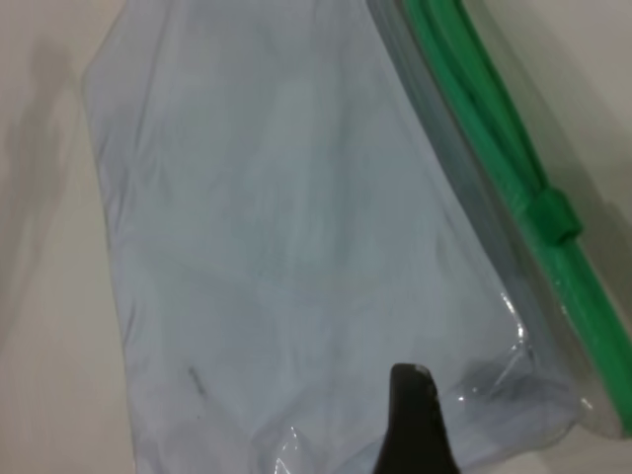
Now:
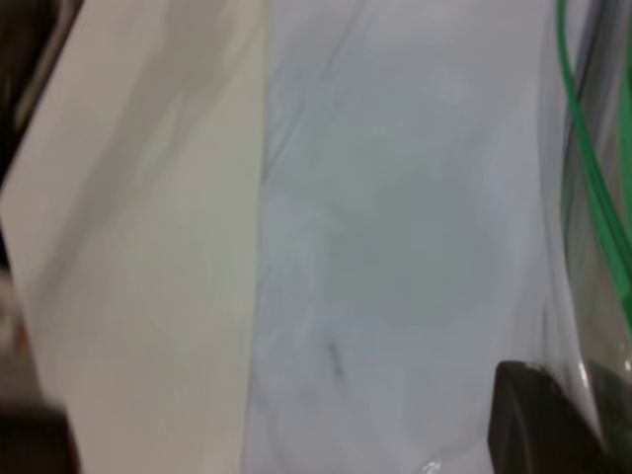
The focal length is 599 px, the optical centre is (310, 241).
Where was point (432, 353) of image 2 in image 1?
[265, 351]
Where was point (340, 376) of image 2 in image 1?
[208, 406]
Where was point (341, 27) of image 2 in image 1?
[141, 111]
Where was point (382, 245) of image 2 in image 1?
[211, 277]
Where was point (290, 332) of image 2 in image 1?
[165, 386]
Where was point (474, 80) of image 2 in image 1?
[237, 118]
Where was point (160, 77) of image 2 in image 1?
[19, 207]
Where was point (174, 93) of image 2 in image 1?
[33, 216]
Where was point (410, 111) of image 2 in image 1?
[202, 159]
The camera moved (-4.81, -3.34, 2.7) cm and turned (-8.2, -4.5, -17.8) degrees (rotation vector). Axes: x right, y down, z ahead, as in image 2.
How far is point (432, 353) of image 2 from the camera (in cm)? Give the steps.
Match in image 1: (265, 351)
Lens distortion: small
Without the rotation = (265, 351) rotated by (8.2, 4.5, 17.8) degrees = (294, 254)
Parallax in x = 294 − 432 = -138 px
Pixels from centre = 294 − 310 = -16 px
Depth = (focal length × move right − pixels from centre × move ahead) / parallax = (599 × (-4.81) − (-16) × 2.7) / (-138) = (-2881.19 − (-43.2)) / (-138) = -2837.99 / (-138) = 20.6 cm
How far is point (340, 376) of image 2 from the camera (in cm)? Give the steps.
Match in image 1: (208, 406)
Lens distortion: small
Without the rotation = (208, 406) rotated by (8.2, 4.5, 17.8) degrees = (226, 286)
Parallax in x = 226 − 340 = -114 px
Pixels from centre = 226 − 310 = -84 px
Depth = (focal length × move right − pixels from centre × move ahead) / parallax = (599 × (-4.81) − (-84) × 2.7) / (-114) = (-2881.19 − (-226.8)) / (-114) = -2654.39 / (-114) = 23.3 cm
